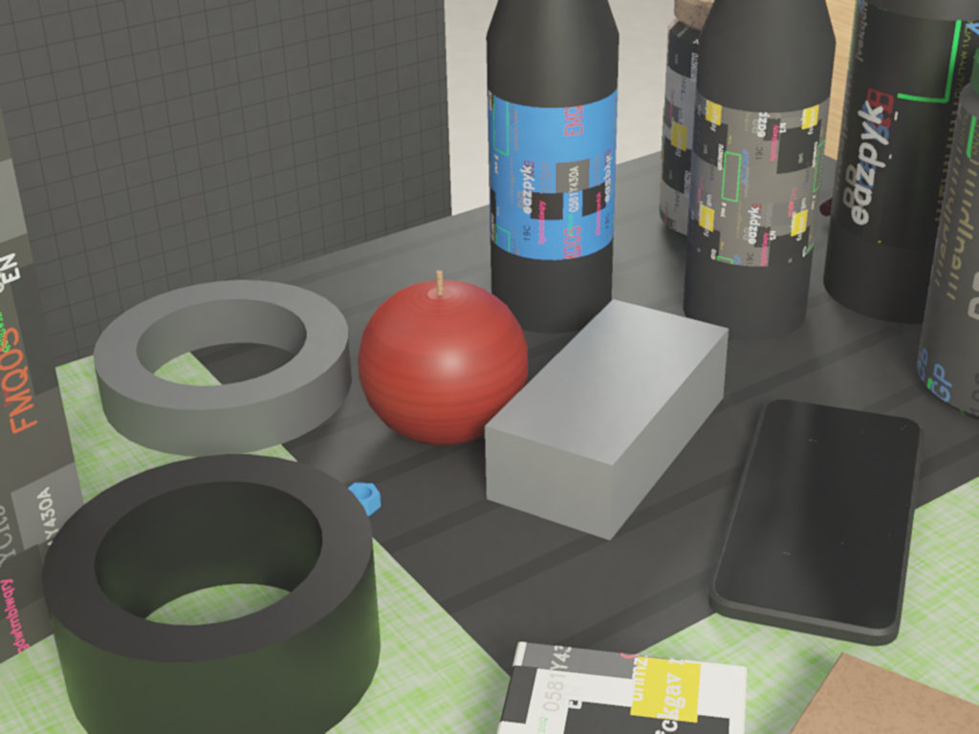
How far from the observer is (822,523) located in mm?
554

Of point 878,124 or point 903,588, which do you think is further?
point 878,124

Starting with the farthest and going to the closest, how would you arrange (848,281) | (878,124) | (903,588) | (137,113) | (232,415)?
(137,113)
(848,281)
(878,124)
(232,415)
(903,588)

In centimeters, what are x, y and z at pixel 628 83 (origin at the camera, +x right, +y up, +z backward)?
(34.0, 69.3, -353.2)

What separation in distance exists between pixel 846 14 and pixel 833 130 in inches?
7.71

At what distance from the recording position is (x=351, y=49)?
3.682ft

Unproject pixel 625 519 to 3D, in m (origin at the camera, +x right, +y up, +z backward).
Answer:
(0.054, -0.060, -0.571)

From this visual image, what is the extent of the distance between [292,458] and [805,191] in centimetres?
25.8

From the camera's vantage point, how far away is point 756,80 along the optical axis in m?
0.619

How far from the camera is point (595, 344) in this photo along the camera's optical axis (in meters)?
0.617

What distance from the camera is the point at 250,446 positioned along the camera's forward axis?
2.017ft

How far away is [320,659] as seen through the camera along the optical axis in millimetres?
462

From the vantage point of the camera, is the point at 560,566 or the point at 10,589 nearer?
the point at 10,589

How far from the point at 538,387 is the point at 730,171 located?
142 mm

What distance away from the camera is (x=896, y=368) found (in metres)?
0.663

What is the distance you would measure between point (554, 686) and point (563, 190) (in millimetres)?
270

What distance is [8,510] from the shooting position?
0.487 meters

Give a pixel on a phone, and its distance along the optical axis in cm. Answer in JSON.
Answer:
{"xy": [822, 524], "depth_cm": 55.4}
